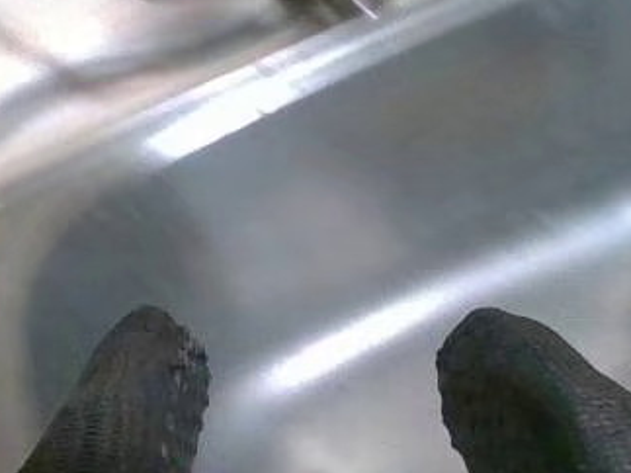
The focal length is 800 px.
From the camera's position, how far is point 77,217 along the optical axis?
0.364 meters

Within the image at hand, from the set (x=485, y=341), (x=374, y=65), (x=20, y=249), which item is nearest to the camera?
(x=485, y=341)

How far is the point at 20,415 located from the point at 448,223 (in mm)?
300

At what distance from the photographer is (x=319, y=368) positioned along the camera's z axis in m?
0.462

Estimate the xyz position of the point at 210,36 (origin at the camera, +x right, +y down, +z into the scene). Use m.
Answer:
(-0.063, -0.117, 0.472)

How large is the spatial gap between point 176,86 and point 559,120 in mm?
228

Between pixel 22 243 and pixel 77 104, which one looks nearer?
pixel 22 243

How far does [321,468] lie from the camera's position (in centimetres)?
42.4

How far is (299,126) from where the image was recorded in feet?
1.377

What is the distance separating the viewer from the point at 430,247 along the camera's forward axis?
48.3cm

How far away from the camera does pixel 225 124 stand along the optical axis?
40.4cm

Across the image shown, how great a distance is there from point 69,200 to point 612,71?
1.053ft

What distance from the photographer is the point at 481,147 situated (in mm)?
472

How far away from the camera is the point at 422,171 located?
1.514ft

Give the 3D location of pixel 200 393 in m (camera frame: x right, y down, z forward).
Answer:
(-0.015, 0.021, 0.100)

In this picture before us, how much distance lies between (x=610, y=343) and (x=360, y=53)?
0.695 feet

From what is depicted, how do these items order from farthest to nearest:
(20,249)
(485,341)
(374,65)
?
(374,65), (20,249), (485,341)

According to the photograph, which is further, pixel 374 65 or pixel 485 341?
pixel 374 65

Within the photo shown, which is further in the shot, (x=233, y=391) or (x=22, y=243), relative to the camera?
(x=233, y=391)

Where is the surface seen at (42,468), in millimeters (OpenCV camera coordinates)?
(-25, 21, 67)

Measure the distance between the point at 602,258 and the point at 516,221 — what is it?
57mm

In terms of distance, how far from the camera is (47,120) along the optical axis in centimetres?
44.7

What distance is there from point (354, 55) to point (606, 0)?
0.150 metres
